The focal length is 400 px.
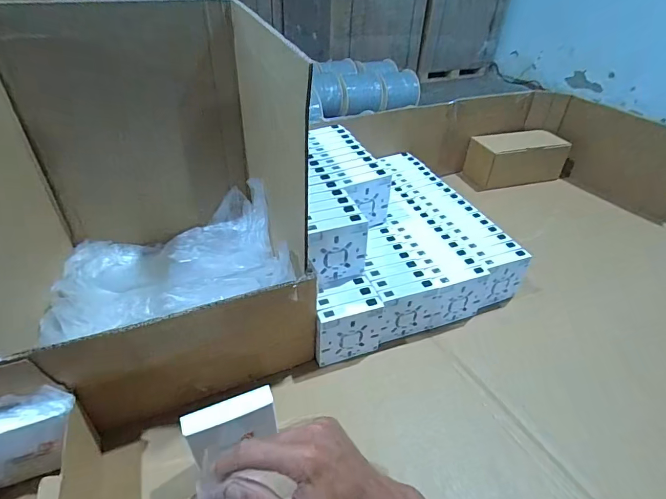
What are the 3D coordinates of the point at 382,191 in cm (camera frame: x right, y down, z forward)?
(7.5, -8.8, 60.9)

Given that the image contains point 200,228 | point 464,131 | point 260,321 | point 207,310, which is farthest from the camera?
point 464,131

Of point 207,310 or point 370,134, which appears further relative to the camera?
point 370,134

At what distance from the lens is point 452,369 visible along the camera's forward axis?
0.54 meters

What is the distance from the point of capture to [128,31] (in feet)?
1.64

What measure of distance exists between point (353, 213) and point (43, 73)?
402 mm

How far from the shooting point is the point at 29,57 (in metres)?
0.46

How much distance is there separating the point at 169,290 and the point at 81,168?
22.2cm

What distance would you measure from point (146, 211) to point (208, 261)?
166mm

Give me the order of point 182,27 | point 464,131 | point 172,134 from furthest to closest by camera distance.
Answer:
point 464,131 → point 172,134 → point 182,27

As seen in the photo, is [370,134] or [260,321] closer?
[260,321]

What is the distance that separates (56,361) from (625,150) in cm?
120.6

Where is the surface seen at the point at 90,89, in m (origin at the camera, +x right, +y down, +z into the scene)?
(-0.308, -0.204, 0.517)

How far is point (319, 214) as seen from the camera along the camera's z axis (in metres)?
0.51

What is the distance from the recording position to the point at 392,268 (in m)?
0.56

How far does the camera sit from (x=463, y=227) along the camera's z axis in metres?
0.65

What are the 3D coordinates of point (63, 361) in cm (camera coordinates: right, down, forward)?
(-25.0, 10.5, 37.9)

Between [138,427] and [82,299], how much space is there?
0.17m

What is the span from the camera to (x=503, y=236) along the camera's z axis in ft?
2.05

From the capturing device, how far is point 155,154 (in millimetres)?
598

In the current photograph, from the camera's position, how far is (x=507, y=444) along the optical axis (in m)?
0.46

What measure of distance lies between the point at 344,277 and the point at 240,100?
301 mm
